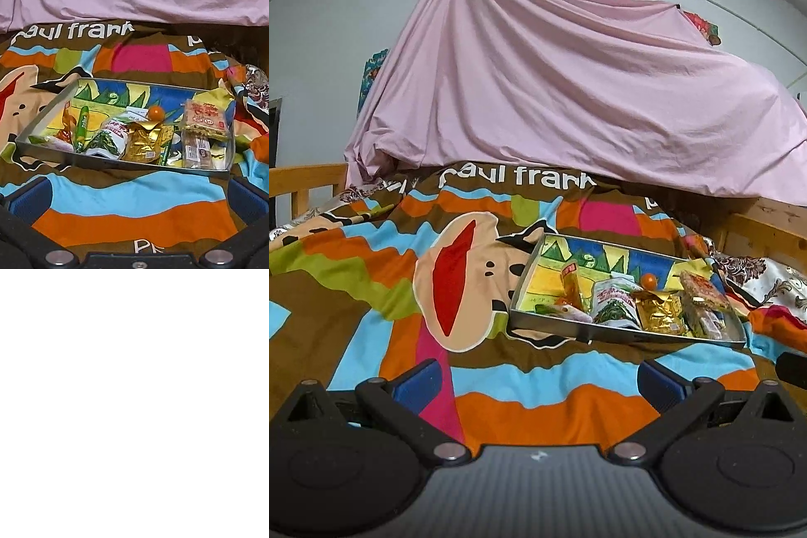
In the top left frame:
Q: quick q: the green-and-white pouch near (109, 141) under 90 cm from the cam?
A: Yes.
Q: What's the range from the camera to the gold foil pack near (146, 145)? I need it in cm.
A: ~41.9 cm.
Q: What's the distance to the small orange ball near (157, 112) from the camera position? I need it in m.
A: ~0.503 m.
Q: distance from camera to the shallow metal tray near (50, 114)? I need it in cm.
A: ~53.3 cm.
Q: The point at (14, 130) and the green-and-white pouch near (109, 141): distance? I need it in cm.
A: ~19.1 cm.
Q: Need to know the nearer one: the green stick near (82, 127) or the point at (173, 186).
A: The point at (173, 186).
